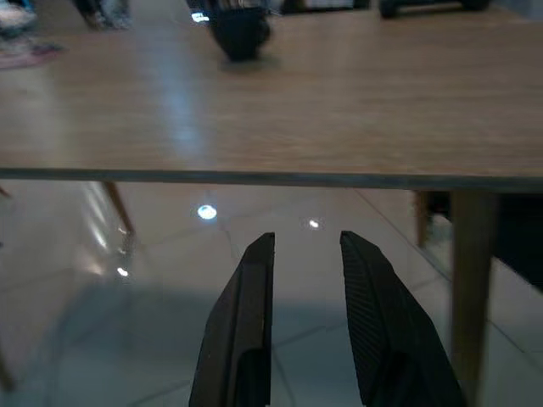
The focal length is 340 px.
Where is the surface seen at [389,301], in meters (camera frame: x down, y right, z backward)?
(0.023, 0.026, -0.075)

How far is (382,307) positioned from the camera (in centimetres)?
7.4

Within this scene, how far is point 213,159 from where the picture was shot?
0.30 meters

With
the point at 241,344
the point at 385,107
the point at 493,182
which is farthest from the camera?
the point at 385,107

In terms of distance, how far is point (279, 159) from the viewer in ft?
0.95

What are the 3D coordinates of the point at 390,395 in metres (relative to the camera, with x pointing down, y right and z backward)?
(0.041, 0.025, -0.071)

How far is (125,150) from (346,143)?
0.21m

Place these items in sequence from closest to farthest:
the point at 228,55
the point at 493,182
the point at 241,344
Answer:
the point at 241,344
the point at 493,182
the point at 228,55

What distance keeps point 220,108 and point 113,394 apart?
30.67 inches

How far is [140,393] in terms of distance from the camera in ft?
2.62

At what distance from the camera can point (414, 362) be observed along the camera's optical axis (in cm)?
6.4

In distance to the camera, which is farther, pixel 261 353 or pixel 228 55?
pixel 228 55

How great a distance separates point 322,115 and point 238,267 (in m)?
0.28

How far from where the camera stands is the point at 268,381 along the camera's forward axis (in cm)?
7.0

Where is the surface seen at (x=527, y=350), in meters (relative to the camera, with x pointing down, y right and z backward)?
(0.348, 0.588, -0.778)

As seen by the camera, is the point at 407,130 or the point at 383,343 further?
the point at 407,130

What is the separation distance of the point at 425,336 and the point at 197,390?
0.05 meters

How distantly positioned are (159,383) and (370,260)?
0.90 meters

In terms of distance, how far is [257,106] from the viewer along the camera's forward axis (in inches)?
15.00

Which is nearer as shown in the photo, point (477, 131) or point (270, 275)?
point (270, 275)

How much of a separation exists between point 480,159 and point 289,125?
168 millimetres

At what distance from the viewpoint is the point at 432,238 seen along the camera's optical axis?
1.08 meters

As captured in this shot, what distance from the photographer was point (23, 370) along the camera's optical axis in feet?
2.85
